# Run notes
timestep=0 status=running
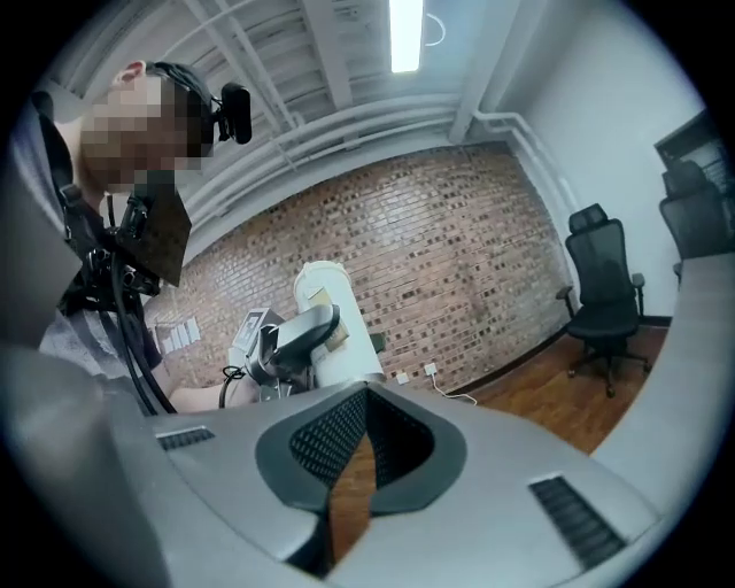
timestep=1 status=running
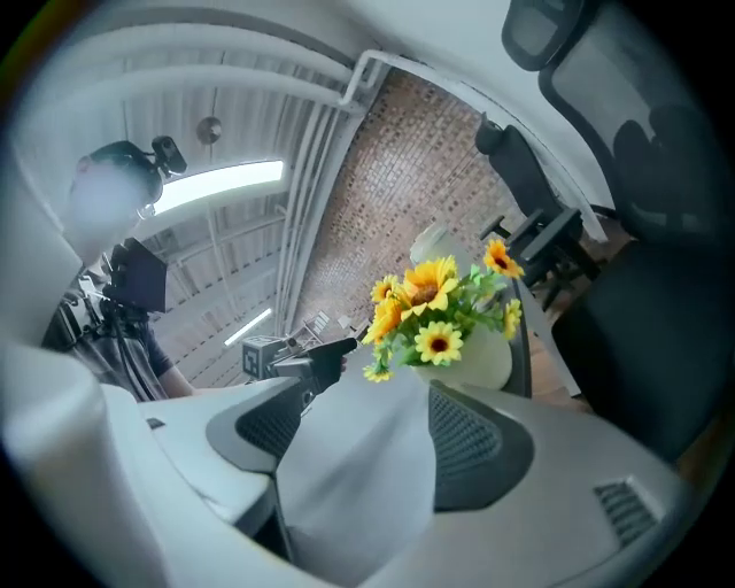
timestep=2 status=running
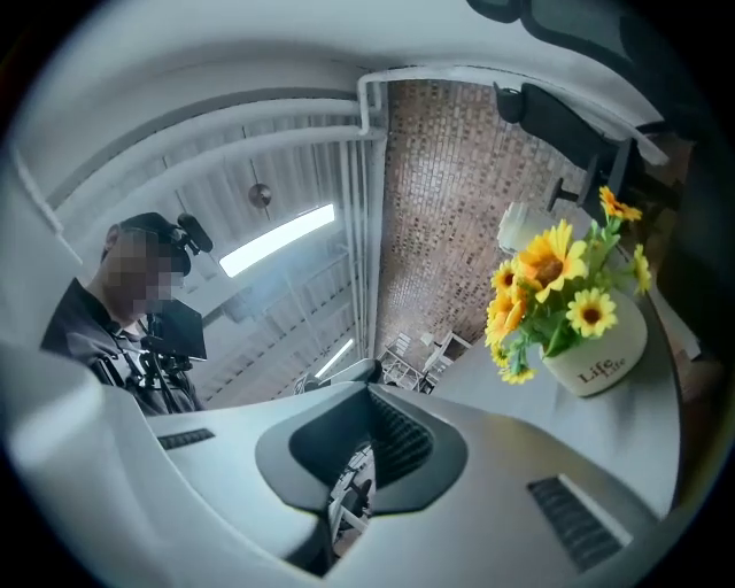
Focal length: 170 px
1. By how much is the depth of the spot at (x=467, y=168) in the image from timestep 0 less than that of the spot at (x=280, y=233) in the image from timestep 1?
1.48 meters
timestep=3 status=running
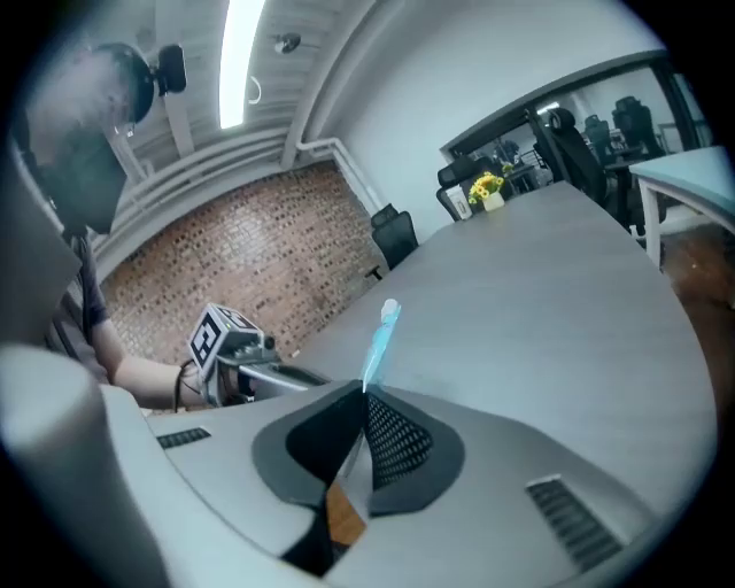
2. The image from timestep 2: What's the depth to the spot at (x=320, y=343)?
3.94 meters
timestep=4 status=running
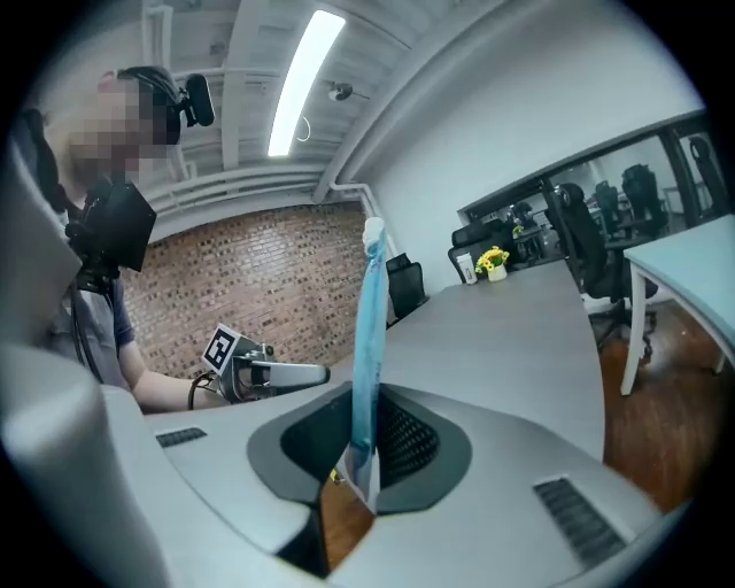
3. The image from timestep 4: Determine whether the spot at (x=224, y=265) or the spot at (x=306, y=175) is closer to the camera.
the spot at (x=224, y=265)
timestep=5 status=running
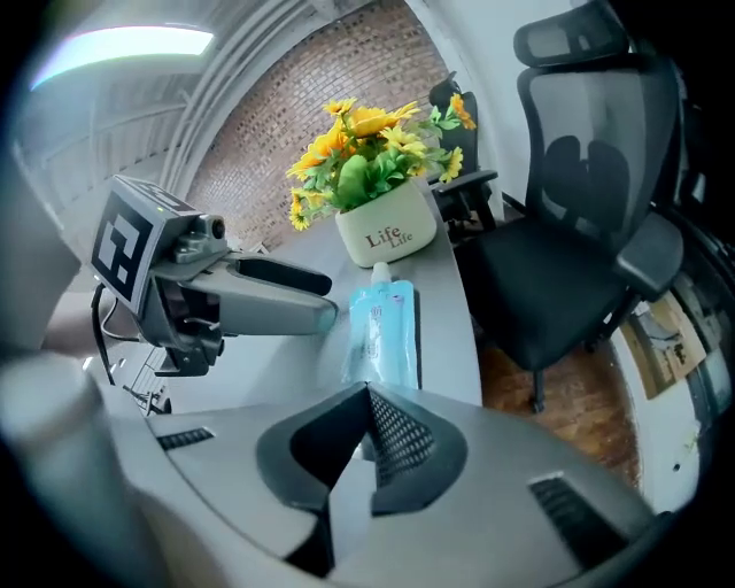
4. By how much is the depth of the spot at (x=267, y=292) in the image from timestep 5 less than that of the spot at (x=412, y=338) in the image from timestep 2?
3.55 meters
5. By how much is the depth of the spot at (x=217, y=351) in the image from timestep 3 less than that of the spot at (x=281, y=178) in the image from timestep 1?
1.58 meters
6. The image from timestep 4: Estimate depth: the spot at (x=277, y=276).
1.81 meters
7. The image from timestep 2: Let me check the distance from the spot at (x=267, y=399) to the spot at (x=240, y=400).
0.77 meters
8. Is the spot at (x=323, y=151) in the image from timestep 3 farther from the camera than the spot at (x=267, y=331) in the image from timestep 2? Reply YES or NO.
NO
